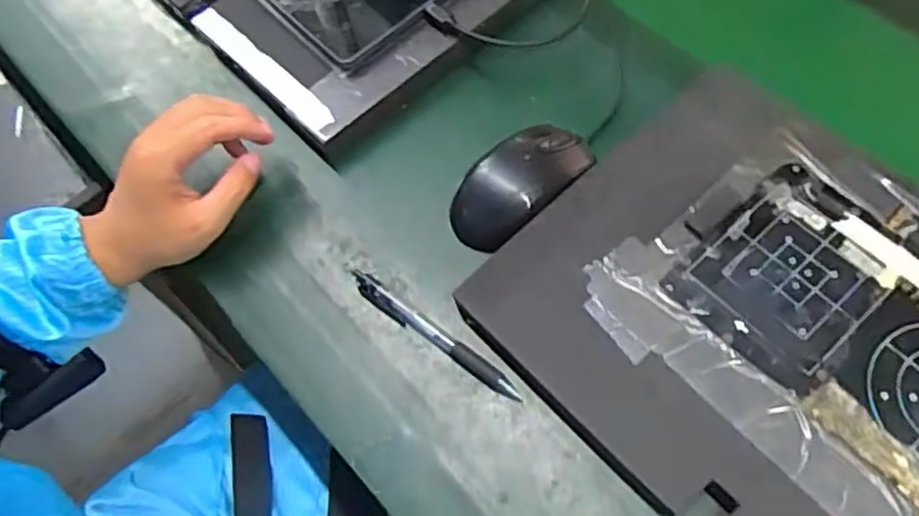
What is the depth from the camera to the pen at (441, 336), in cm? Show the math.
Edge pixels: (350, 272), (523, 401)
Real span parallel to the image plane ~ 14.1 cm
Apparent span = sqrt((523 - 350)**2 + (401 - 272)**2) = 216 px
Focal length ~ 710 px
Distance = focal length * real span / apparent span = 710 * 14.1 / 216 = 46.3 cm
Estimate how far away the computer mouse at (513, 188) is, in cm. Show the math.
Edge pixels: (458, 239), (577, 133)
Real span parallel to the image plane ~ 11.4 cm
Apparent span = sqrt((577 - 458)**2 + (239 - 133)**2) = 159 px
Distance = focal length * real span / apparent span = 710 * 11.4 / 159 = 50.9 cm
